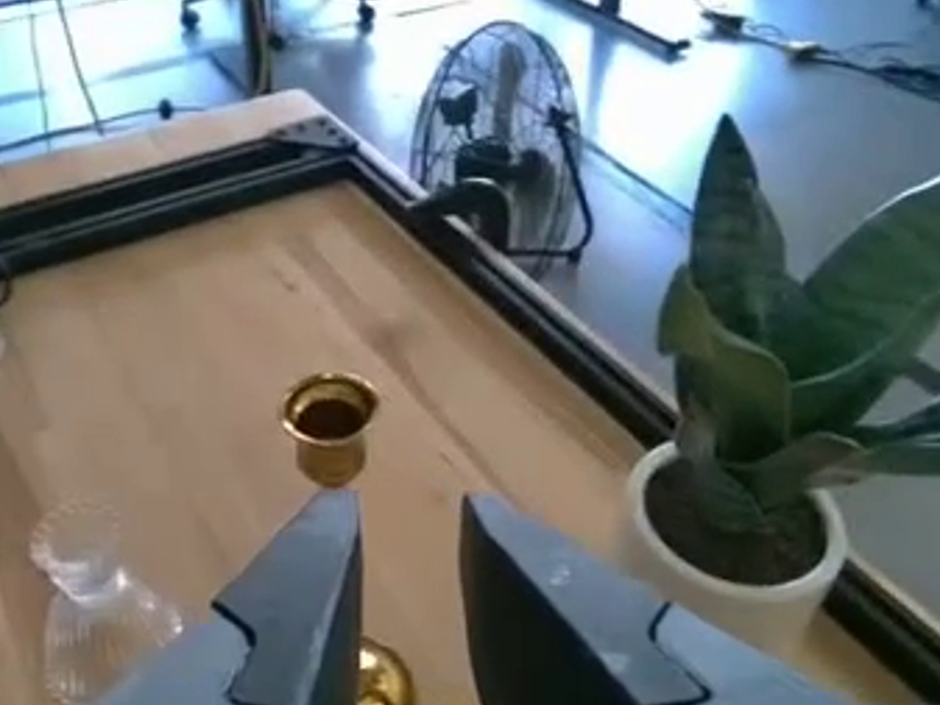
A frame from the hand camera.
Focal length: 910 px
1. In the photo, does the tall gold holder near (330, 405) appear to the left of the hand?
Yes
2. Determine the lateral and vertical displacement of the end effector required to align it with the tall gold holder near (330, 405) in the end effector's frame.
1.4 centimetres left, 6.2 centimetres down
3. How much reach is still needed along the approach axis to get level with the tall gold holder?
18.5 centimetres
